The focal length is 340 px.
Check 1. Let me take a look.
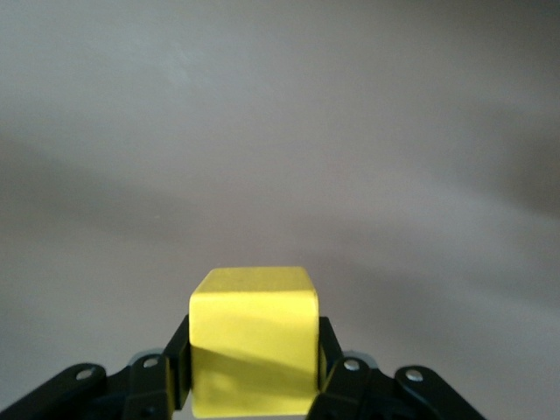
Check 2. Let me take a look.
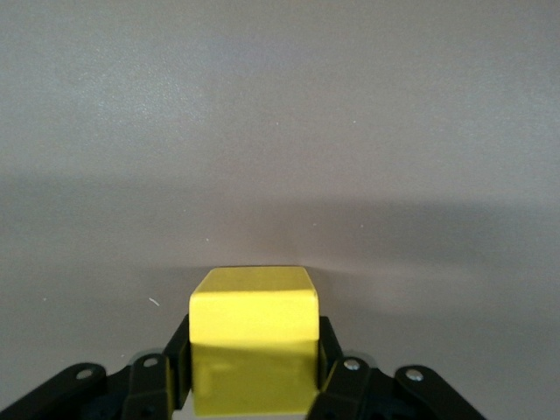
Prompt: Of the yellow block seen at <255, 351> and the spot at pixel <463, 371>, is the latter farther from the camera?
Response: yes

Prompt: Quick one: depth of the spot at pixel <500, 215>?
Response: 17.3 centimeters

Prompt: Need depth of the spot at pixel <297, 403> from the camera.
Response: 12.9 centimeters

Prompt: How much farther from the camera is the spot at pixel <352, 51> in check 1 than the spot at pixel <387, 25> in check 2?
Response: 19.5 centimeters

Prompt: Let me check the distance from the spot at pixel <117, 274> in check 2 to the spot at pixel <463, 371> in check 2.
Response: 19.9 centimeters

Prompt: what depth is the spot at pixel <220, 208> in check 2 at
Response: 17.6 centimeters

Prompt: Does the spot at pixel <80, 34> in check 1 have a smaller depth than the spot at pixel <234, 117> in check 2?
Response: no

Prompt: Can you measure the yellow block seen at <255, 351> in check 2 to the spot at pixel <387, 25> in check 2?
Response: 15.8 centimeters

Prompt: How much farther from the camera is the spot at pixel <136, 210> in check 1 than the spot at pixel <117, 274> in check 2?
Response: 21.9 centimeters

